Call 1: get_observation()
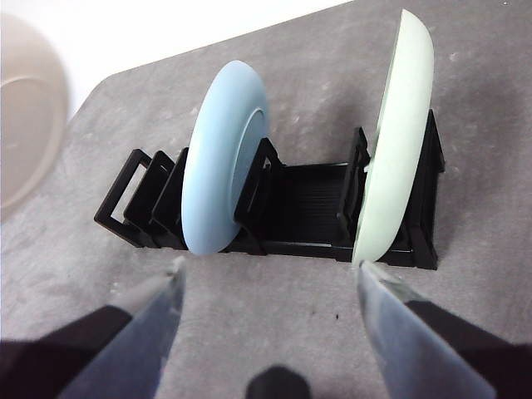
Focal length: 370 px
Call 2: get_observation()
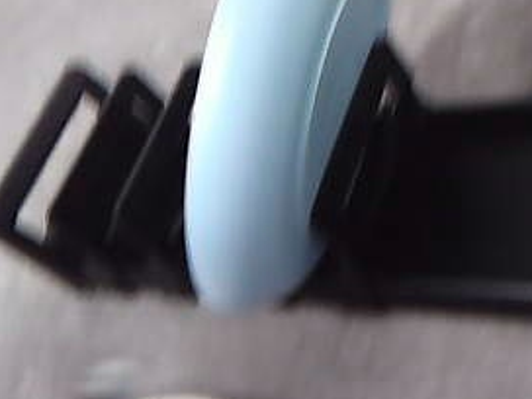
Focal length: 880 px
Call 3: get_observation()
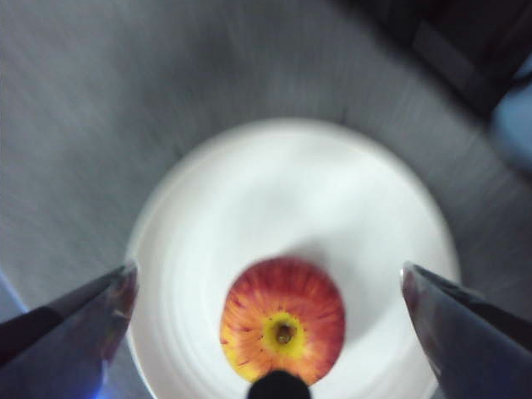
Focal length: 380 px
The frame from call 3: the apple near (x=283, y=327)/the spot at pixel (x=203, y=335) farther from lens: the spot at pixel (x=203, y=335)
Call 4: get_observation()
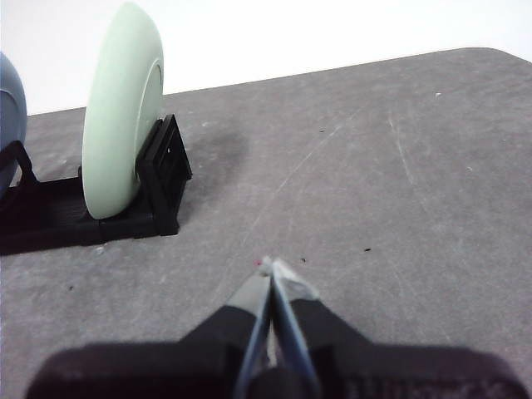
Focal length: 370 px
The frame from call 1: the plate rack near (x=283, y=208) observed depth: 17.4 in
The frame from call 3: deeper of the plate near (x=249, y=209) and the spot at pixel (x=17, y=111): the spot at pixel (x=17, y=111)
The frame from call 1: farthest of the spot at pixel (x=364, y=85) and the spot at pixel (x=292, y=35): the spot at pixel (x=292, y=35)
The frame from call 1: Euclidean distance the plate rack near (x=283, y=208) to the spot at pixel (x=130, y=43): 25.8 in
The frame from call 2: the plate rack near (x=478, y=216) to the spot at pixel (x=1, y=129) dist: 17.3 in
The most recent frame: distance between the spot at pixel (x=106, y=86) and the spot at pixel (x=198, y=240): 6.0 in
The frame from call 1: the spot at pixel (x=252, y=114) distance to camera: 13.5 in
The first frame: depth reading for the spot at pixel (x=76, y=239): 24.5 in
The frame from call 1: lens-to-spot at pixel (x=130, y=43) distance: 34.1 in
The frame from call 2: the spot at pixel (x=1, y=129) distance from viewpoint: 28.4 in
